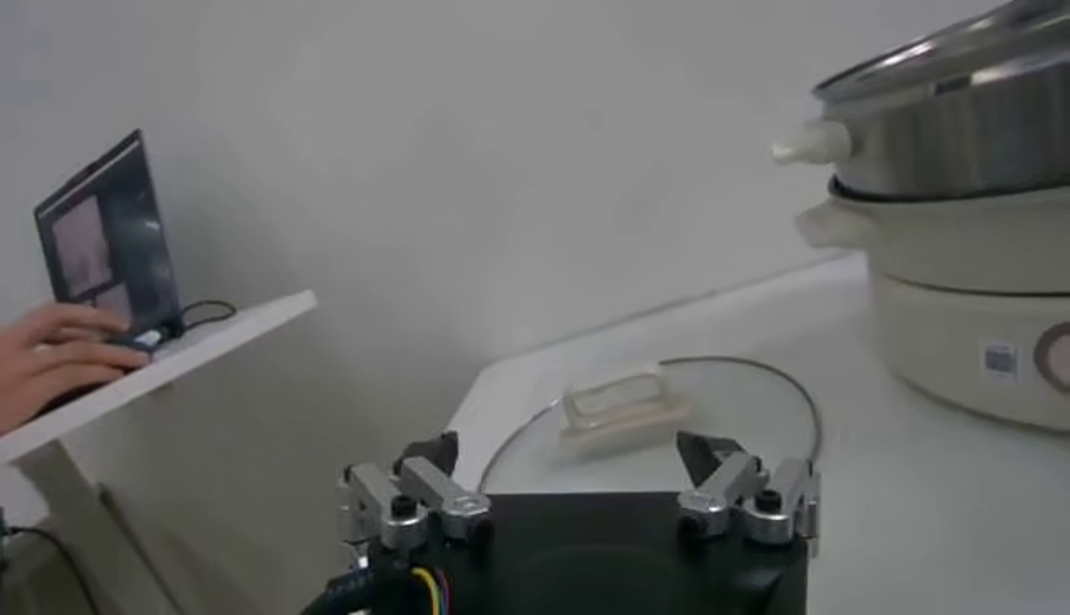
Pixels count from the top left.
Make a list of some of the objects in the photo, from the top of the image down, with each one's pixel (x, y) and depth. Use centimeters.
- metal steamer pot: [980, 106]; 26.1 cm
- white electric cooker: [948, 149]; 28.2 cm
- black laptop: [102, 236]; 76.4 cm

